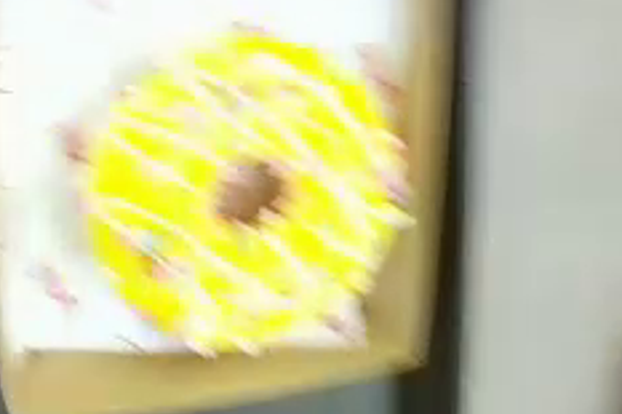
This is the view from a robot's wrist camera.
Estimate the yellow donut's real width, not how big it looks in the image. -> 9.3 cm
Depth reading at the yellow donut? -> 27.2 cm
